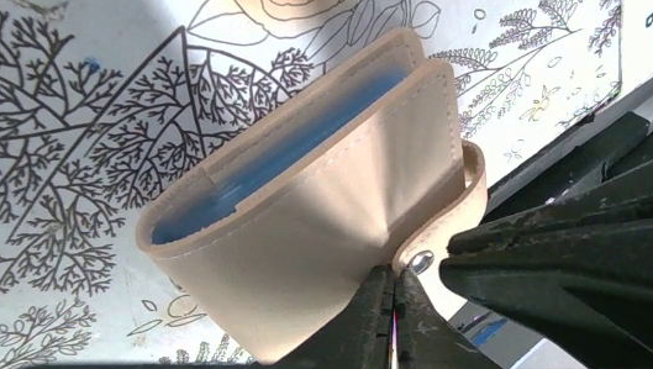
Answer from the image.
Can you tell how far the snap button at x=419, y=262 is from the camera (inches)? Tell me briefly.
The z-distance from the camera to the snap button at x=419, y=262 is 5.7 inches.
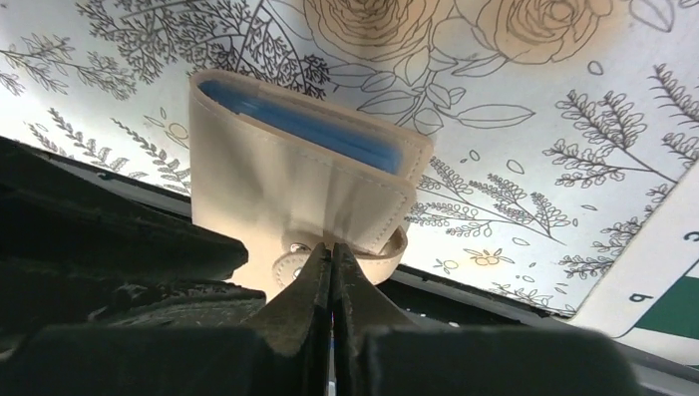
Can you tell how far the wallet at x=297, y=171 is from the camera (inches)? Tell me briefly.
The z-distance from the camera to the wallet at x=297, y=171 is 5.2 inches.
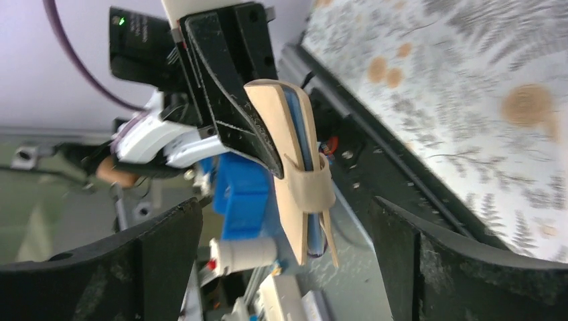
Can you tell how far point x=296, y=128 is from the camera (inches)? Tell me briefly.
The z-distance from the camera to point x=296, y=128 is 5.5 inches.
